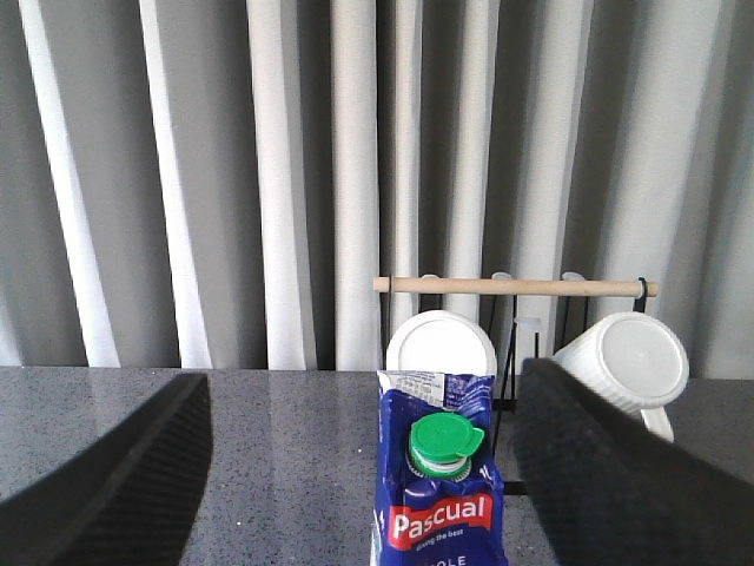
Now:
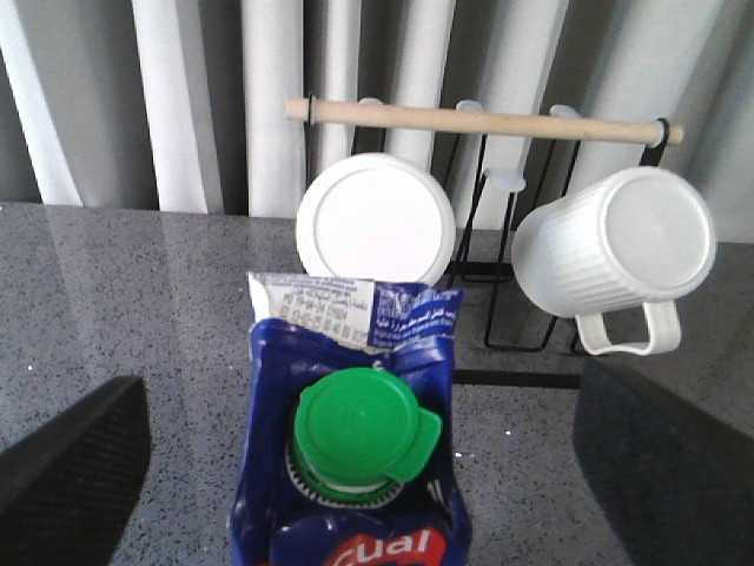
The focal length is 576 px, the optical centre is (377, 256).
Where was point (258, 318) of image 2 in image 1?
[385, 390]
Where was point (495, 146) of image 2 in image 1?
[524, 305]
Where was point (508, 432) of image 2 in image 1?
hidden
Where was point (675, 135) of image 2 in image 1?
[652, 288]
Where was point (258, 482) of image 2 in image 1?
[394, 466]
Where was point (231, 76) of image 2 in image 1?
[327, 267]
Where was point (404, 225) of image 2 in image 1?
[460, 358]
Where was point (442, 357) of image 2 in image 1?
[484, 408]
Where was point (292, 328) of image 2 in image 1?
[404, 394]
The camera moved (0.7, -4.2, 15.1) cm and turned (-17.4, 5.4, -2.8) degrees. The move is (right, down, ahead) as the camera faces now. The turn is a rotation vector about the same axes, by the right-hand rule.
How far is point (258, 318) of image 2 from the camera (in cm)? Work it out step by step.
In image 1: (385, 390)
Lens distortion: small
With the camera's turn undone = (385, 390) rotated by (17.4, -5.4, 2.8) degrees = (328, 212)
Disparity in y = 212 - 318 = -106 px
Pixels from centre = 212 - 256 = -44 px
Depth = (focal length × move down - pixels from centre × move ahead) / disparity = (576 × (-4.2) - (-44) × 15.1) / (-106) = (-2419.2 - (-664.4)) / (-106) = -1754.8 / (-106) = 16.6 cm
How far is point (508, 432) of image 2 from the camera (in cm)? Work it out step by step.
In image 1: hidden, so can't triangulate
Depth by eye ≈ 38.3 cm
